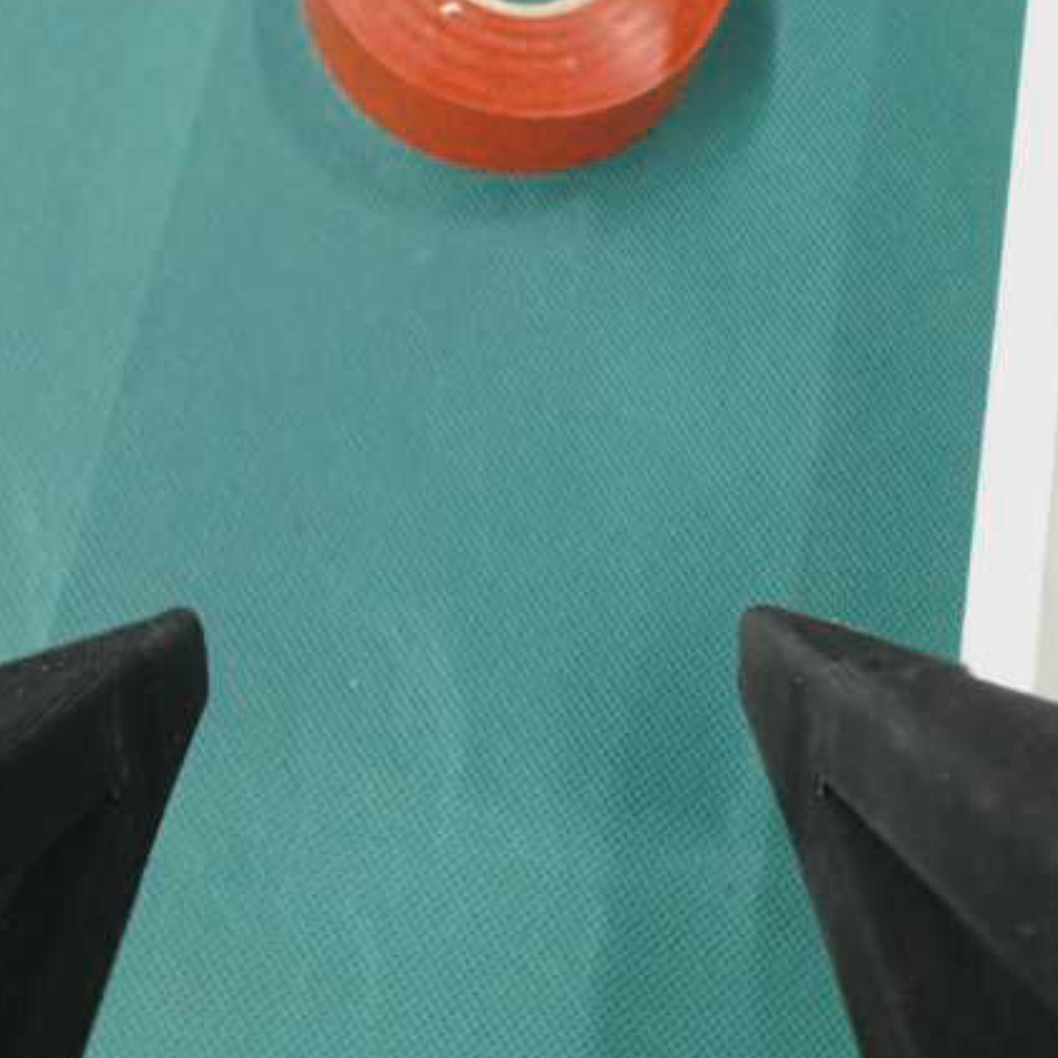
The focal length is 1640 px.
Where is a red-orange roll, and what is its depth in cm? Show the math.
Position in the image: (489, 81)
Opposite edges: (331, 70), (691, 70)
Span in pixels = 691 - 331 = 360 px
Actual span ≈ 6.1 cm
Depth = focal length · actual span / span in pixels = 1640 · 6.1 / 360 = 27.8 cm
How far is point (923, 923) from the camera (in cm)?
12.5
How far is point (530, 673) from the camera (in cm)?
26.2
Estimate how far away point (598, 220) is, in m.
0.285
